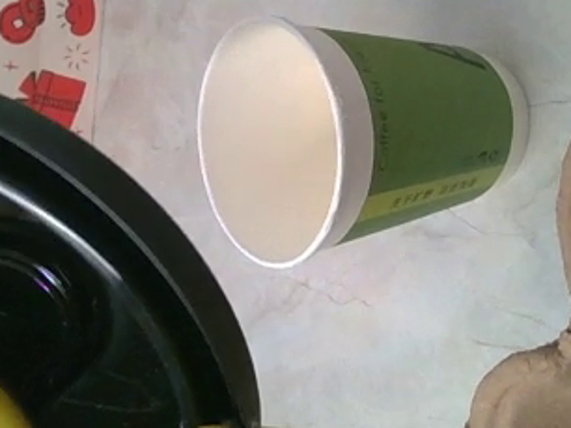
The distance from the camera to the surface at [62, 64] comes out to sixty-one centimetres.
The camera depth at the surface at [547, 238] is thirty centimetres.
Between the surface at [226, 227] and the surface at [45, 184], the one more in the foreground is the surface at [45, 184].
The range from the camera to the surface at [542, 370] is eighteen centimetres.
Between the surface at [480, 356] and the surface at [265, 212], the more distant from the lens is the surface at [480, 356].
